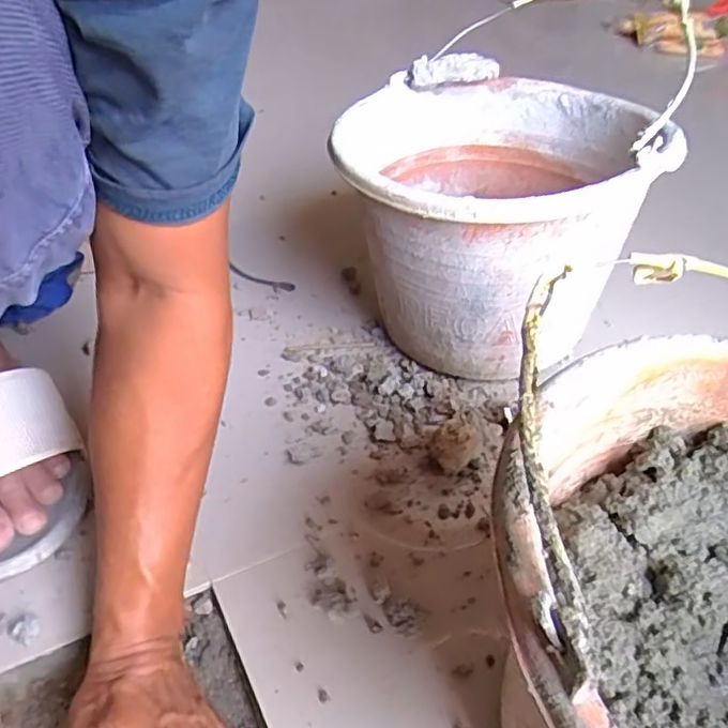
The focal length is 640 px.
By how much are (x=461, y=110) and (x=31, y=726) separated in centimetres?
59.9

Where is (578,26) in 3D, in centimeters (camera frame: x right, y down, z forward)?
(50.4, -79.3, 151.3)

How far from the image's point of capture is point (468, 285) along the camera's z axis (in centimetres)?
48.1

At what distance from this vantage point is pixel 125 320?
35.8 centimetres

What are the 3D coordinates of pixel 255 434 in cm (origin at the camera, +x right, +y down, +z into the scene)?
(-8.7, 5.6, 51.8)

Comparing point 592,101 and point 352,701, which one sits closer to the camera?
point 352,701

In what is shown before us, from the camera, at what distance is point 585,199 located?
432 millimetres

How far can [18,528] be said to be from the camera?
0.417 meters

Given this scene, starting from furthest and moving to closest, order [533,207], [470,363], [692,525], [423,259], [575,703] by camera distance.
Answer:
[470,363], [423,259], [533,207], [692,525], [575,703]

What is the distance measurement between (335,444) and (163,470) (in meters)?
0.179

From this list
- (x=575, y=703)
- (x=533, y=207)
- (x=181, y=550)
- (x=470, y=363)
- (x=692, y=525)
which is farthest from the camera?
(x=470, y=363)

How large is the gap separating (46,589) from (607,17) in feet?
5.214

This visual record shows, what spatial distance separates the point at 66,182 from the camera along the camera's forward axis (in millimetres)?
258

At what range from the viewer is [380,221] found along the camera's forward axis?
0.484m

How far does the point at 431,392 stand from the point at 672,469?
244mm

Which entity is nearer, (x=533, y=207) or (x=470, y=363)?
(x=533, y=207)

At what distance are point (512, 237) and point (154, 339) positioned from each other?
0.804 ft

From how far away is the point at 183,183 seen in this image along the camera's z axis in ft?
0.990

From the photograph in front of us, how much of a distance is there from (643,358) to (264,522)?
274mm

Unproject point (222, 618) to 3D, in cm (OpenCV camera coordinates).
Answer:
(-9.1, 16.4, 41.5)

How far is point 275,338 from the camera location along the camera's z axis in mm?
602

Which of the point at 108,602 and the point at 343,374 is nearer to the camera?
the point at 108,602

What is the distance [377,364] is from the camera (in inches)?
23.13
